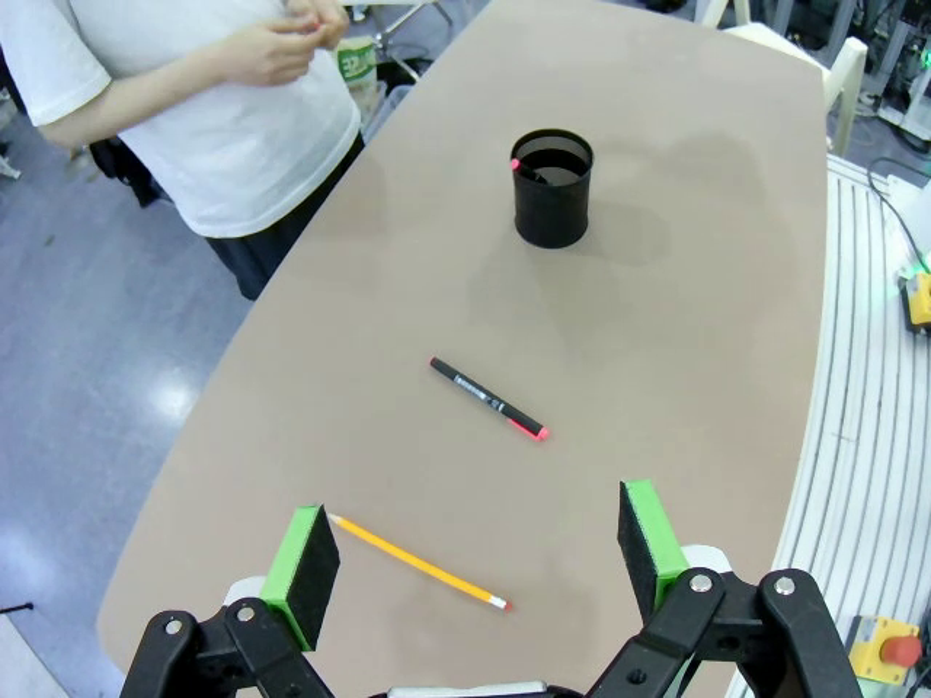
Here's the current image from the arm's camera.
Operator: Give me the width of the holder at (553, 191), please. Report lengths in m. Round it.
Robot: 0.07 metres
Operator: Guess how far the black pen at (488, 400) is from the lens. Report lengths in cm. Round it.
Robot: 49 centimetres
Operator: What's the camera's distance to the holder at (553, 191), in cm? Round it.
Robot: 48 centimetres
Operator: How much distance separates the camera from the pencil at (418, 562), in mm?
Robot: 436 millimetres
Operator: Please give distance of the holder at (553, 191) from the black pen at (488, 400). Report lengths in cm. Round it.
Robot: 21 centimetres
